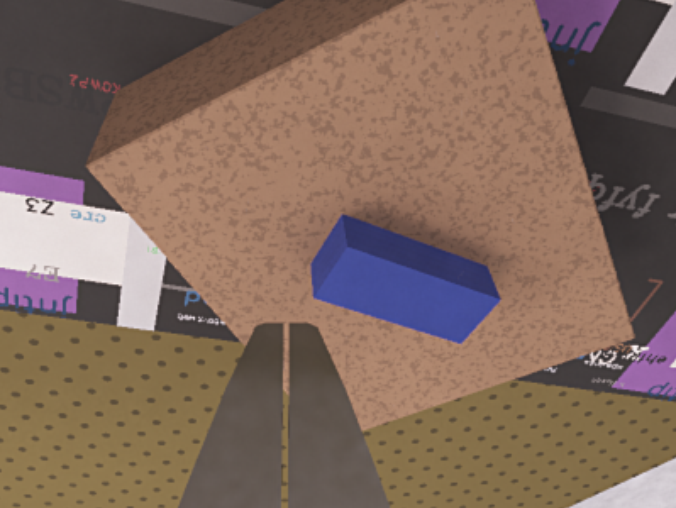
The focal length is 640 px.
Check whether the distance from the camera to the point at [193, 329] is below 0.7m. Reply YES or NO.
YES.
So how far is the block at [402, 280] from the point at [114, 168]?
0.106m.
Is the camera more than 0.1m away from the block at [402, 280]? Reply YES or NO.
YES.
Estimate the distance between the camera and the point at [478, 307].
0.239m.
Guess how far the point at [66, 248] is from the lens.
0.299m.
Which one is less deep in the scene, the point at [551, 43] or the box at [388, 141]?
The box at [388, 141].
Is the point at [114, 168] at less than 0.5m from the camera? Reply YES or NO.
YES.
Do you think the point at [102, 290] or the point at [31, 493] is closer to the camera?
The point at [102, 290].
